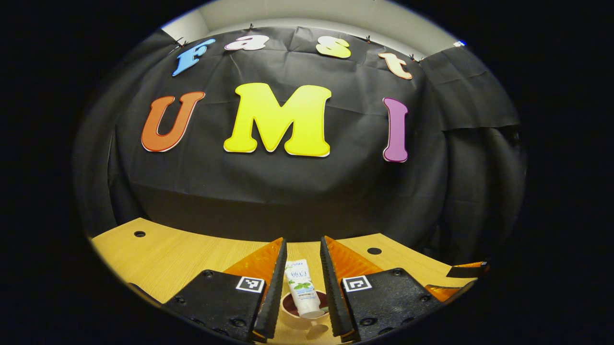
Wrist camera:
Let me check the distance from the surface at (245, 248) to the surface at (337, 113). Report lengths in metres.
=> About 0.592 metres.
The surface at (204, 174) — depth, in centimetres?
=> The surface at (204, 174) sits about 40.3 centimetres away.
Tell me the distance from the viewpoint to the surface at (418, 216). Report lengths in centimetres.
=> 49.0 centimetres from the camera.
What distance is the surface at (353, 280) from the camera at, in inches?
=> About 2.4 inches.
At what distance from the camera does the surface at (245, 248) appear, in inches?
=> The camera is 15.7 inches from the surface at (245, 248).
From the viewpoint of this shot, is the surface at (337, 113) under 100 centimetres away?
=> yes
